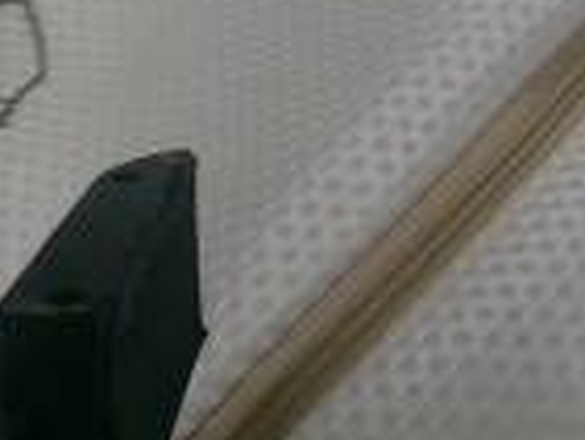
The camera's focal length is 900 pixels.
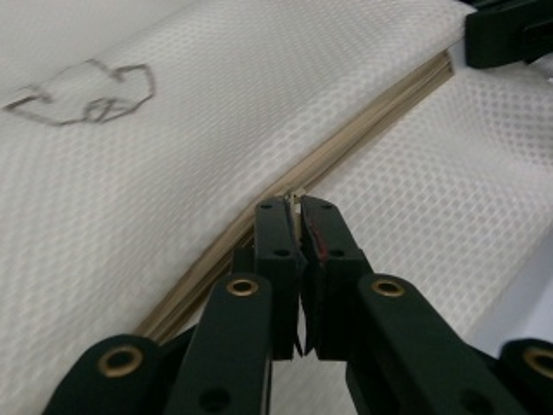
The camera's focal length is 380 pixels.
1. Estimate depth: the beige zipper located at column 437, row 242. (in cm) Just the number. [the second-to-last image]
13.6
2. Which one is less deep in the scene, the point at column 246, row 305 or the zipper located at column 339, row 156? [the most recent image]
point at column 246, row 305
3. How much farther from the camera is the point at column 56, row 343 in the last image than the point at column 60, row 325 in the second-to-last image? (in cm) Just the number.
2.8
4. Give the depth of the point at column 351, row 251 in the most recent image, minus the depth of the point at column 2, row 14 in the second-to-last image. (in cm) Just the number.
-12.0
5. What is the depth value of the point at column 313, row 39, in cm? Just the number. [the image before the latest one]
16.7
